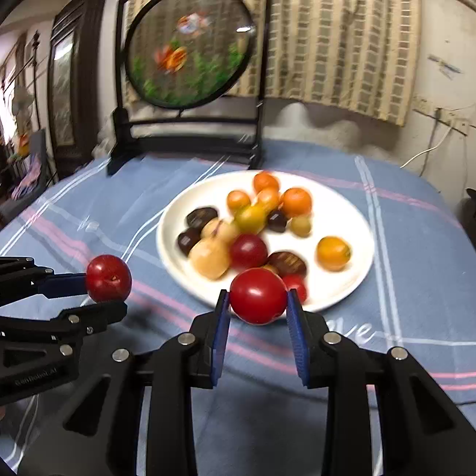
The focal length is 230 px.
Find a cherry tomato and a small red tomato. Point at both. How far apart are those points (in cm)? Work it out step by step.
Cherry tomato: at (294, 281), depth ≈ 19.2 cm
Small red tomato: at (109, 280), depth ≈ 13.0 cm
Offset in the image plane ≈ 13.5 cm
Depth offset = 19.2 - 13.0 = 6.2 cm
Distance = sqrt(offset in the image plane^2 + depth offset^2) = sqrt(13.5^2 + 6.2^2) = 14.9 cm
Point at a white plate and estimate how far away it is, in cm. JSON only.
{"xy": [335, 217], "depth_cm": 30.2}
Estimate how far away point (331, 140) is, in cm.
95.2
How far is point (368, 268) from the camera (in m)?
0.21
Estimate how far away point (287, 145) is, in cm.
53.6
